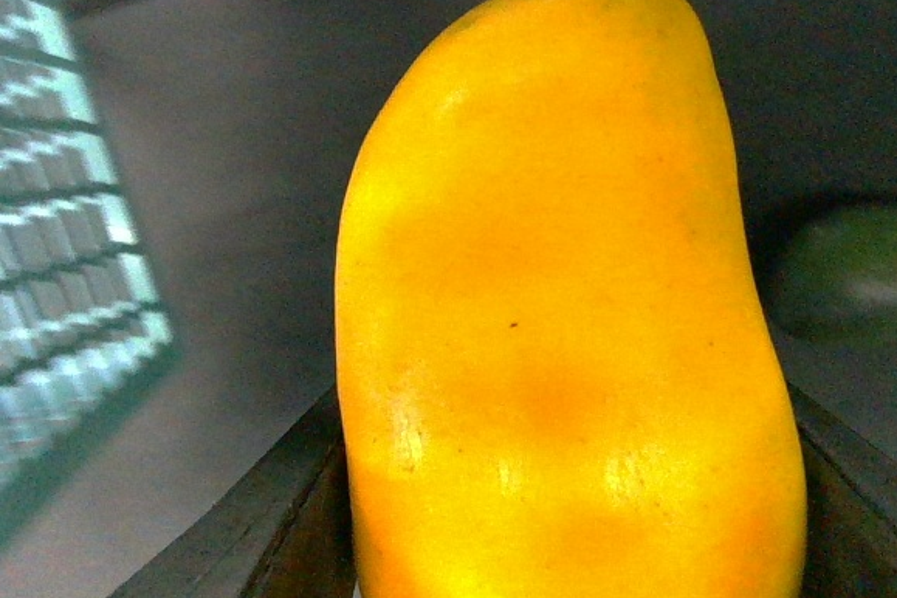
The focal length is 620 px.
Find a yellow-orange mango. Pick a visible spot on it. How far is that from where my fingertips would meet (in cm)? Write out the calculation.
Where the fingertips would meet: pixel (545, 373), depth: about 10.0 cm
Yellow-orange mango: pixel (556, 305), depth: about 6.7 cm
Forward = object depth - fingertip depth = 6.7 - 10.0 = -3.3 cm
Right of the fingertips: about -0.1 cm
Down from the fingertips: about -1.5 cm
Total distance = sqrt(forward^2 + right^2 + down^2) = sqrt((-3.3)^2 + (-0.1)^2 + (-1.5)^2) = 3.6 cm
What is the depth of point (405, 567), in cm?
6.8
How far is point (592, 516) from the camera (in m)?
0.063
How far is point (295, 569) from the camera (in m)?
0.068
